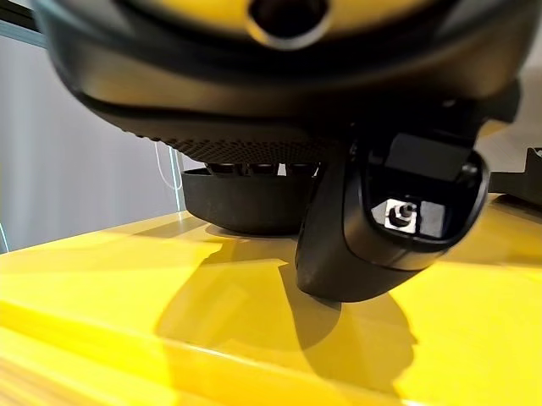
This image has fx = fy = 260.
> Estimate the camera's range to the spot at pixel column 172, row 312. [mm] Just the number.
103
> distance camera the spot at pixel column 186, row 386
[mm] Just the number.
80
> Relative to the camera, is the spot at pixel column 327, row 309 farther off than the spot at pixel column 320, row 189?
yes
